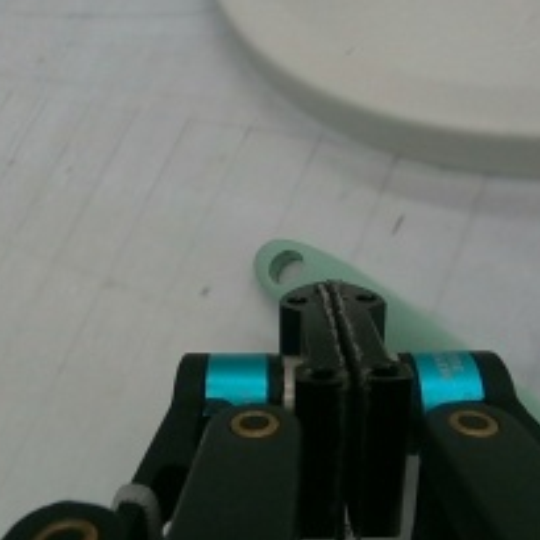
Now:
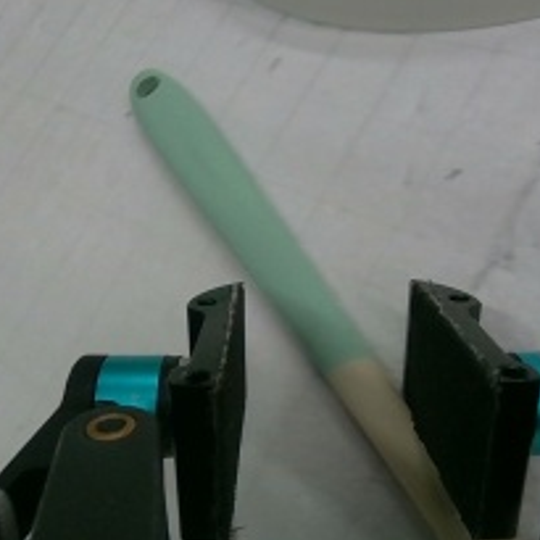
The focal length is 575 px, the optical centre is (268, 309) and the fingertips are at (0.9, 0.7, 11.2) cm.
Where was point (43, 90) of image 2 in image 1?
[83, 258]
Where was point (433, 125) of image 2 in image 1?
out of view
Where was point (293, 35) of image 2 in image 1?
[415, 184]
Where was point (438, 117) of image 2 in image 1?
out of view
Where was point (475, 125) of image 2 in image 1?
out of view
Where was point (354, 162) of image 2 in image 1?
out of view
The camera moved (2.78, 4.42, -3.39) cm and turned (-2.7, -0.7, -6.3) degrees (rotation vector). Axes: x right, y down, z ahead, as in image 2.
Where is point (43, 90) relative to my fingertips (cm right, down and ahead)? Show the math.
Match in image 1: (83, 258)
Lens distortion: small
Corrected for the turn = (83, 258) rotated by (2.7, 0.7, 6.3) degrees = (98, 211)
Disparity in y = 211 - 90 = 121 px
Pixels from centre = 211 - 309 = -98 px
Depth = (focal length * move down - pixels from centre * move ahead) / disparity = (575 * 4.42 - (-98) * (-3.39)) / 121 = (2541.5 - 332.22) / 121 = 2209.28 / 121 = 18.3 cm
Right of the camera = (x - centre x) * depth / focal length = (43 - 268) * 18.3 / 575 = -7.2 cm
Down from the camera = (y - centre y) * depth / focal length = (90 - 309) * 18.3 / 575 = -7.0 cm
Offset = (right, down, depth) - fingertips = (-7.2, -7.0, 18.3) - (0.9, 0.7, 11.2) = (-8.1, -7.7, 7.1) cm
Between the fingers? no
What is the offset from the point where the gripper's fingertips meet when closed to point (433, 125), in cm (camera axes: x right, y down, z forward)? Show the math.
Match in image 1: out of view, so can't triangulate
Depth by eye ≈ 12.4 cm
Right of the camera = (x - centre x) * depth / focal length = (433 - 268) * 12.4 / 575 = 3.6 cm
Down from the camera = (y - centre y) * depth / focal length = (125 - 309) * 12.4 / 575 = -4.0 cm
Offset = (right, down, depth) - fingertips = (3.6, -4.0, 12.4) - (0.9, 0.7, 11.2) = (2.7, -4.7, 1.2) cm
Between the fingers? no
